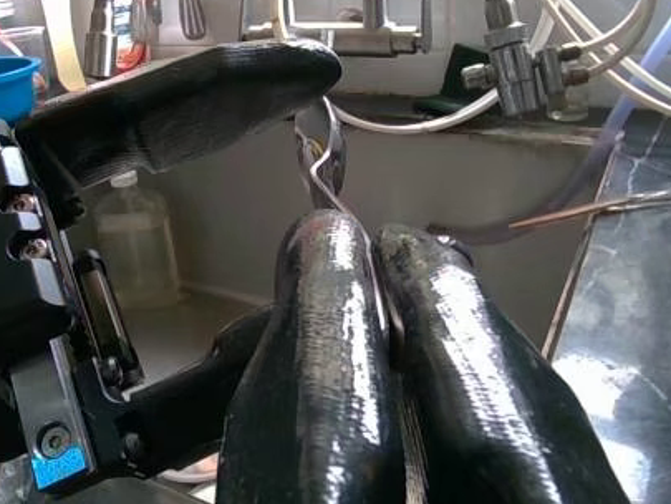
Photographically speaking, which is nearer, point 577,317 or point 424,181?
point 577,317

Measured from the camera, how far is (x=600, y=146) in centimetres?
50.3

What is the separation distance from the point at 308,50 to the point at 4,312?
0.097 meters

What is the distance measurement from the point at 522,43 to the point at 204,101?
0.294 m

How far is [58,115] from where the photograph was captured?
0.148 metres

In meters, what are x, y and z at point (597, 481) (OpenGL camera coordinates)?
(0.023, -0.020, -0.061)

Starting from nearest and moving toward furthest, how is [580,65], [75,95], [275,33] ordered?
[75,95] < [580,65] < [275,33]

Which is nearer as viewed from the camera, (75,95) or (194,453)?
(194,453)

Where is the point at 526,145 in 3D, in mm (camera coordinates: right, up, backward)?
(154, 88, -542)

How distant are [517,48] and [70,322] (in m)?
0.346

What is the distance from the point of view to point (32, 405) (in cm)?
11.5

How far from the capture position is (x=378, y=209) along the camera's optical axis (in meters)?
0.639

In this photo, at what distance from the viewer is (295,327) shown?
6.8 cm

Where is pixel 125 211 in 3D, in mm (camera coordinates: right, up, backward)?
(-233, 46, -717)

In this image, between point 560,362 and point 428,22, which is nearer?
point 560,362

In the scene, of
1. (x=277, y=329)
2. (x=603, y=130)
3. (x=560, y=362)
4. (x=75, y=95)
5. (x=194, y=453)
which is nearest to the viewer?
(x=277, y=329)

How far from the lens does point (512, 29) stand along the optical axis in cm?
39.2

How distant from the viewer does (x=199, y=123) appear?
160 millimetres

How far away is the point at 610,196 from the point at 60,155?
1.136ft

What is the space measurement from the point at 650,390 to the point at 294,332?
22.4 centimetres

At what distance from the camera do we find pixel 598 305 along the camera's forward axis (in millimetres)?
304

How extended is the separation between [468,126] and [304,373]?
1.710 feet

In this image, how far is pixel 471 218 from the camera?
0.597 metres
